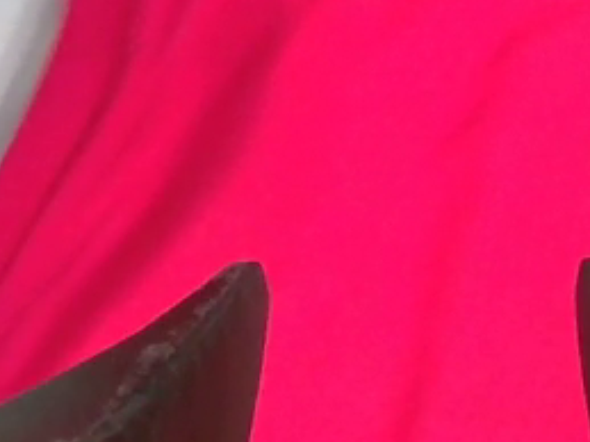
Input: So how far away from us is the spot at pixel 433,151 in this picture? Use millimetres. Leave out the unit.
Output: 269
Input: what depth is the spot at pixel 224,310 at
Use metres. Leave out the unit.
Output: 0.122
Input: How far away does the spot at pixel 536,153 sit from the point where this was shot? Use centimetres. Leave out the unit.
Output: 28.2
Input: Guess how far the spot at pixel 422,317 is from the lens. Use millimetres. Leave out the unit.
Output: 278
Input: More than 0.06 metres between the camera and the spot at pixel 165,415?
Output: yes
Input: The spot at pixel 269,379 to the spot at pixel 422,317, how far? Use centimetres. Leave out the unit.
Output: 5.0
